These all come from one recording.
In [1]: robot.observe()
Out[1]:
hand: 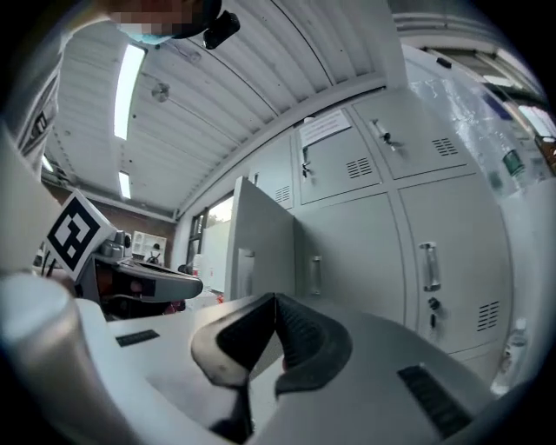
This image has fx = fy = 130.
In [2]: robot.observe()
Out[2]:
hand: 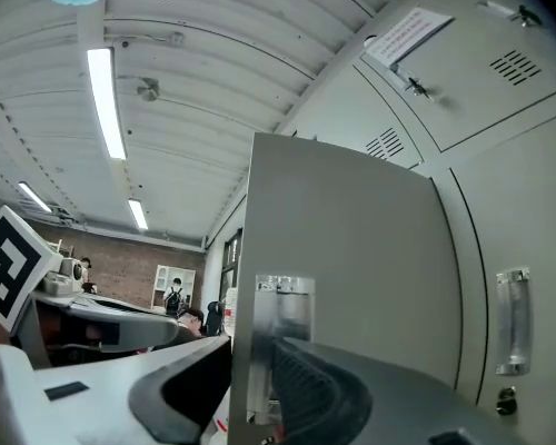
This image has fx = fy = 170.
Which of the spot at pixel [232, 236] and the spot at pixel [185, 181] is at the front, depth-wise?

The spot at pixel [185, 181].

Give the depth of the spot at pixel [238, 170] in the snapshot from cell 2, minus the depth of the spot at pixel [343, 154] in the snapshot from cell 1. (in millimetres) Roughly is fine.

1856 mm.

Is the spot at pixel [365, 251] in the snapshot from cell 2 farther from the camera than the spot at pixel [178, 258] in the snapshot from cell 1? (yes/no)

No.

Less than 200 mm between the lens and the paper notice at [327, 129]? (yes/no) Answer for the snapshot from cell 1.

No.

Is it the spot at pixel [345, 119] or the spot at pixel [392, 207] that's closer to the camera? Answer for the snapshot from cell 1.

The spot at pixel [392, 207].

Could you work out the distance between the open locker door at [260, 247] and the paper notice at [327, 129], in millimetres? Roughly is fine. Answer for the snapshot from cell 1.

527 mm.

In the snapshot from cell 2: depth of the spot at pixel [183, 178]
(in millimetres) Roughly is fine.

2265 mm.

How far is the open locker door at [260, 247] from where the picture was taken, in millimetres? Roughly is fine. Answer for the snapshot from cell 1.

270 mm.

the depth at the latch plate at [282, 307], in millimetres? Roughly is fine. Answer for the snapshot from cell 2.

105 mm.

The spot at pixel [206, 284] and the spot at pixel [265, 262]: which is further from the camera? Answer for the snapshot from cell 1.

The spot at pixel [206, 284].

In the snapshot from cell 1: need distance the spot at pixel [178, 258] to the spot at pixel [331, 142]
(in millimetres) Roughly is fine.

4031 mm.

